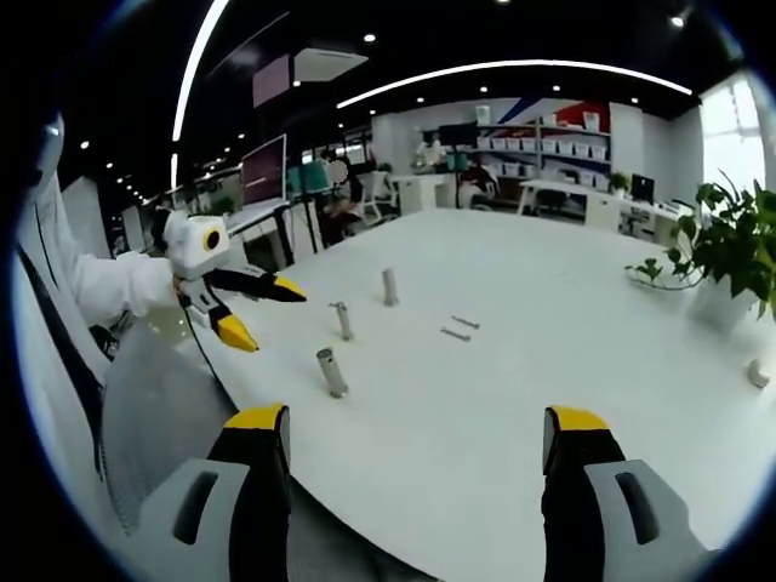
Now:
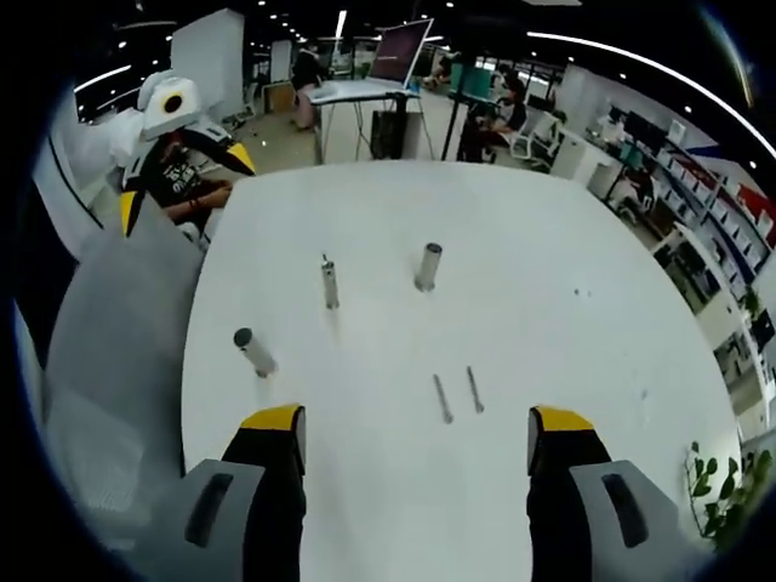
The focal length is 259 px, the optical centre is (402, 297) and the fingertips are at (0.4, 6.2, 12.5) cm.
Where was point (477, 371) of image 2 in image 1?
[459, 315]
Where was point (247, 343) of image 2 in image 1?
[330, 357]
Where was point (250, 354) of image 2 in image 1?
[328, 372]
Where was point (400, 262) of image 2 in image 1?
[367, 301]
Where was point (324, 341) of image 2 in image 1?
[359, 356]
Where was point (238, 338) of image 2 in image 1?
[322, 354]
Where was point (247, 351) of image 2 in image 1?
[330, 365]
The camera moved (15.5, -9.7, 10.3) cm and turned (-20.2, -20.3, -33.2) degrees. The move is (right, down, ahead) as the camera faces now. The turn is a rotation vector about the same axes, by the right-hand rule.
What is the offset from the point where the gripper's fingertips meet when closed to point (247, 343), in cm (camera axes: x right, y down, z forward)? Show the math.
Match in image 1: (330, 357)
Lens distortion: too large to triangulate
Depth: about 18.6 cm
Right of the camera: about -12.9 cm
Down from the camera: about 3.9 cm
From the fingertips = (right, down, depth) - fingertips = (-12.9, 3.9, 18.6) - (0.4, 6.2, 12.5) = (-13.3, -2.3, 6.1) cm
Is that point where the fingertips would close? no
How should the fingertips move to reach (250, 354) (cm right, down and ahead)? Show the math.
Match in image 1: (328, 372)
Lens distortion: too large to triangulate
Depth: about 19.5 cm
Right of the camera: about -13.4 cm
Down from the camera: about 5.0 cm
From the fingertips = (right, down, depth) - fingertips = (-13.4, 5.0, 19.5) - (0.4, 6.2, 12.5) = (-13.8, -1.2, 7.0) cm
Is that point where the fingertips would close? no
